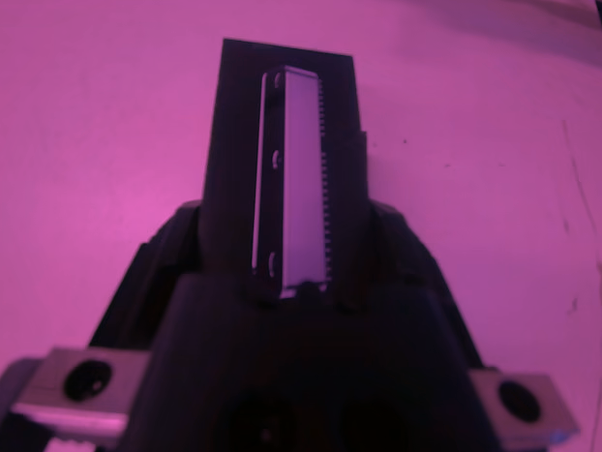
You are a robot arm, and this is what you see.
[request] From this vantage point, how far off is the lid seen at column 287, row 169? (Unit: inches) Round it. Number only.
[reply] 4
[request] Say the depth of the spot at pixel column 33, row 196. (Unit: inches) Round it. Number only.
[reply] 7
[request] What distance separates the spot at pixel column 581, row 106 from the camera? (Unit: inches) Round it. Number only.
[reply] 9
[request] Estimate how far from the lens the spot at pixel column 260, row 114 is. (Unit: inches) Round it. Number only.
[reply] 4
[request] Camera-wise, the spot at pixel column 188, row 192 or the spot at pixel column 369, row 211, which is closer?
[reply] spot at pixel column 369, row 211
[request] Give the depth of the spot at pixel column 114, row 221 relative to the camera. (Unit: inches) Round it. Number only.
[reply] 7
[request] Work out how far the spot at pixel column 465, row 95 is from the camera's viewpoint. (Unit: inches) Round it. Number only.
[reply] 8
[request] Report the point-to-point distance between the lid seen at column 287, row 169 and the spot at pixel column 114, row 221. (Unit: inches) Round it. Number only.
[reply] 5
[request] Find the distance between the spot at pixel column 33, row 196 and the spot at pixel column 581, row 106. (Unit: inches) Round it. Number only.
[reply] 15
